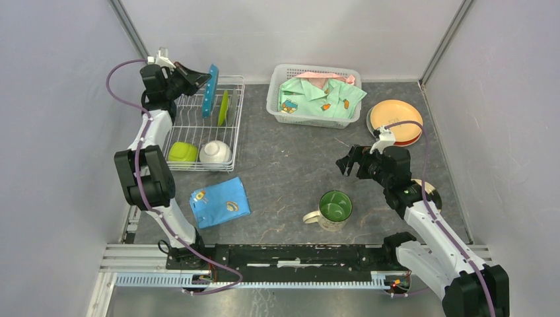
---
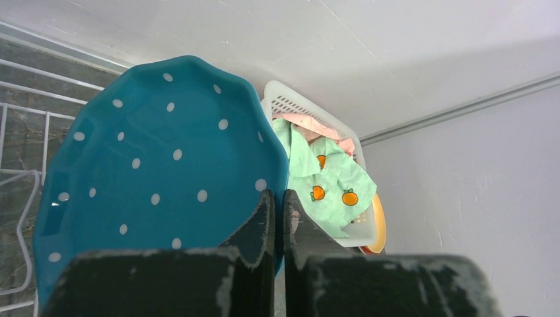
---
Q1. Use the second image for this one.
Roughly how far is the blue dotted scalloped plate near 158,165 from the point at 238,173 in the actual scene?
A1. From the blue dotted scalloped plate near 158,165 to the point at 238,173 it is 6.1cm.

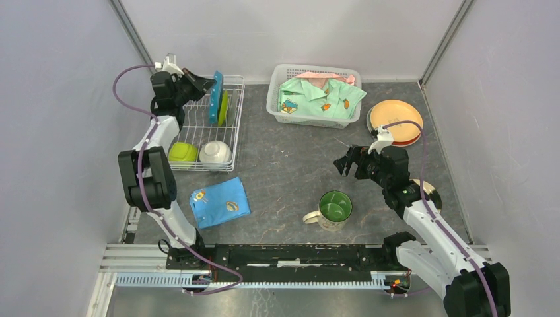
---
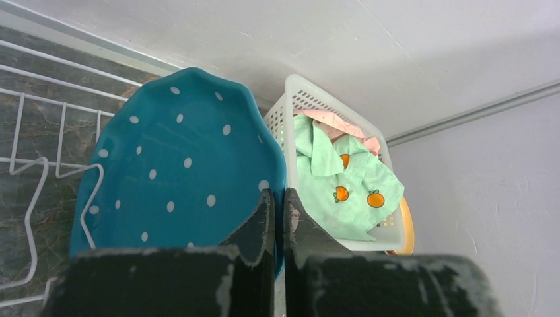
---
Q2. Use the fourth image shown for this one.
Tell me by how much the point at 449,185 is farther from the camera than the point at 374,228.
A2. Measured from the camera, the point at 449,185 sits behind the point at 374,228 by 25.0cm.

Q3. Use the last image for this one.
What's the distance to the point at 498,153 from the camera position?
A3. Measured from the camera, the point at 498,153 is 78.8cm away.

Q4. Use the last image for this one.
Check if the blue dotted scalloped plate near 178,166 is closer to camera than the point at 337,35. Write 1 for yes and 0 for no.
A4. 1

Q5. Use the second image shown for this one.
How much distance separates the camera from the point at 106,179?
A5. The point at 106,179 is at a depth of 19.9cm.

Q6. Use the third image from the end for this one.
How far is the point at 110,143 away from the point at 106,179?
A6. Measured in 3D, the distance from the point at 110,143 to the point at 106,179 is 2.7cm.

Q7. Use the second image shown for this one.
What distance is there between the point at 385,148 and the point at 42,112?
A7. distance from the point at 385,148 to the point at 42,112 is roughly 92.1cm

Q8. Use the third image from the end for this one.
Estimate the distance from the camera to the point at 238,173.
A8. The camera's distance to the point at 238,173 comes out to 16.4cm.

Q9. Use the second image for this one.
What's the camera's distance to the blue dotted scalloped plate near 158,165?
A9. The scene depth at the blue dotted scalloped plate near 158,165 is 18.7cm.

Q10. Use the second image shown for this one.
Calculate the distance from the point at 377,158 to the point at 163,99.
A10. The actual distance between the point at 377,158 and the point at 163,99 is close to 90.9cm.

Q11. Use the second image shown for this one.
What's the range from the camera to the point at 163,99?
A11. The depth of the point at 163,99 is 19.4cm.

